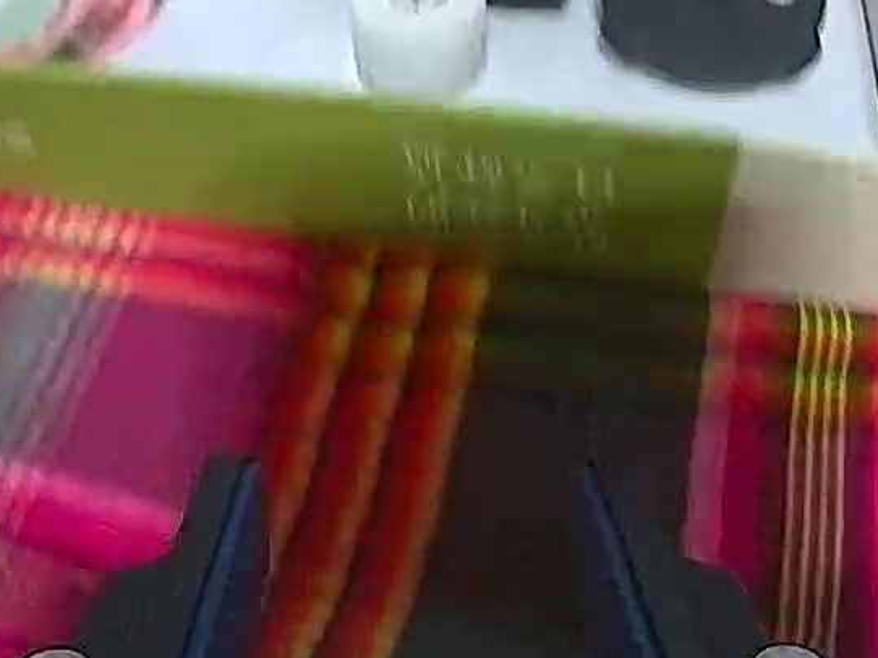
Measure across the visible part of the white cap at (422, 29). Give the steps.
Actual size ≈ 2.6 cm
Edge pixels: (352, 29), (486, 29)
Apparent size = 486 - 352 = 134 px
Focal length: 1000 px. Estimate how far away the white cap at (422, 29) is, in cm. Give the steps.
Depth = focal length * actual size / apparent size = 1000 * 2.6 / 134 = 19.4 cm
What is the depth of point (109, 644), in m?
0.08
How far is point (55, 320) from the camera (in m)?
0.17
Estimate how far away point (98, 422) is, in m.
0.15
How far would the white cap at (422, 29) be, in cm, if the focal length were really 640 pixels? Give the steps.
Depth = focal length * actual size / apparent size = 640 * 2.6 / 134 = 12.4 cm
